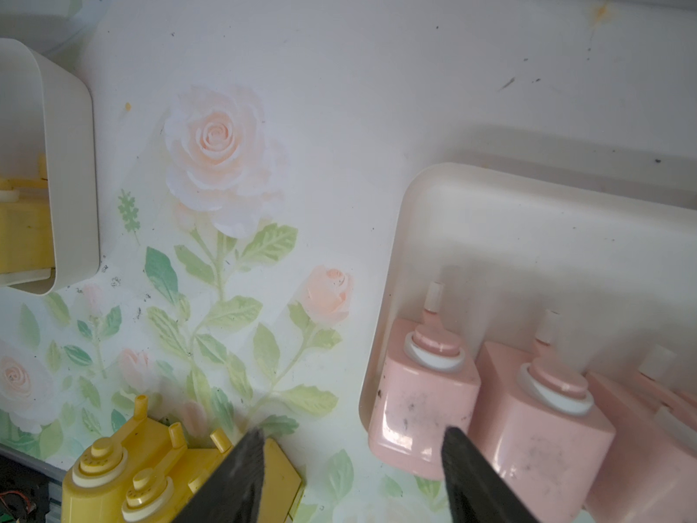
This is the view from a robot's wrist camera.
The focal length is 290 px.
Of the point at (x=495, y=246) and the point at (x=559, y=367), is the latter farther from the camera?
no
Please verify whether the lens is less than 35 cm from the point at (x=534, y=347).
yes
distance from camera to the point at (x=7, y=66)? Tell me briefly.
Roughly 27.6 cm.
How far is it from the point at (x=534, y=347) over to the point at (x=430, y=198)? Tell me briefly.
Just about 12.0 cm.
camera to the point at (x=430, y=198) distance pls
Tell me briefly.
Somewhere near 21.6 cm.
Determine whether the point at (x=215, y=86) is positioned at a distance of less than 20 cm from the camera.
no
